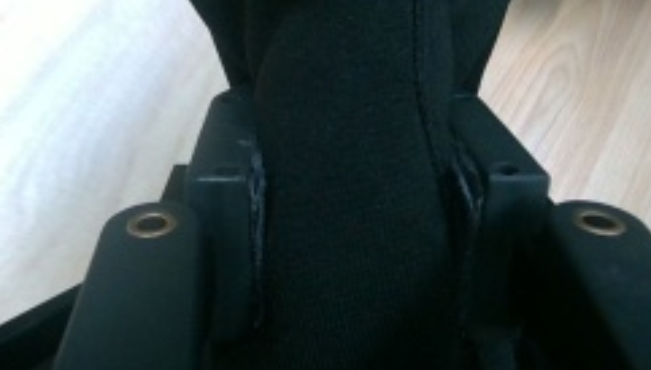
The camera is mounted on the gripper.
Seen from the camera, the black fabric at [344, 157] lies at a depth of 85 millimeters.
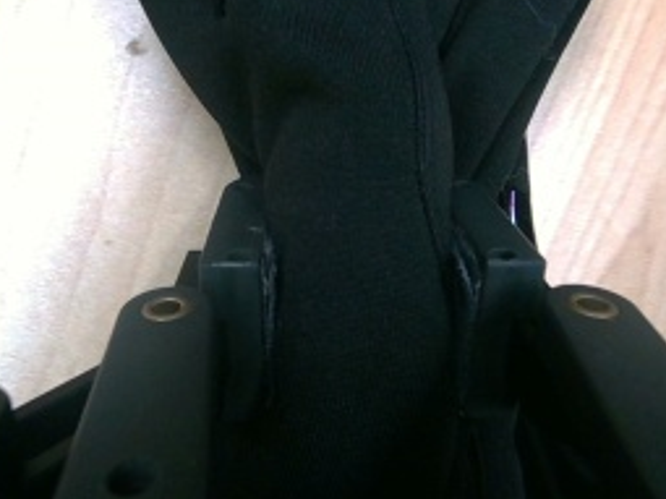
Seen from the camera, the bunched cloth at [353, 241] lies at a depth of 83 millimeters.
